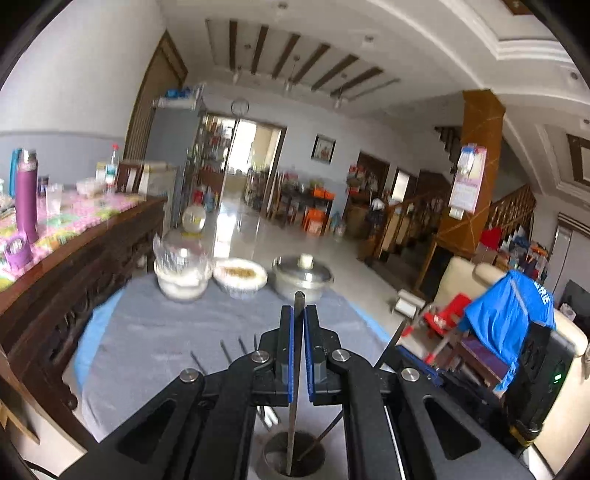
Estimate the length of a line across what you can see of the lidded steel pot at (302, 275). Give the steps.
Physical size ~ 20.1 cm
Opposite edges: (274, 274), (333, 281)
Apparent size = sqrt((333 - 274)**2 + (281 - 274)**2) = 59 px
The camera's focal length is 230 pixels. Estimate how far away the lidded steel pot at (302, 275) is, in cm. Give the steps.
Distance from the camera = focal length * physical size / apparent size = 230 * 20.1 / 59 = 78.4 cm
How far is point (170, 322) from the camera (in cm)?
49.4
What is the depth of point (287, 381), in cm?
7.3
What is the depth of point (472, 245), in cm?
182.9
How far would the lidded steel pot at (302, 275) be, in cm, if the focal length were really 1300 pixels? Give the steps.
Distance from the camera = focal length * physical size / apparent size = 1300 * 20.1 / 59 = 442.9 cm
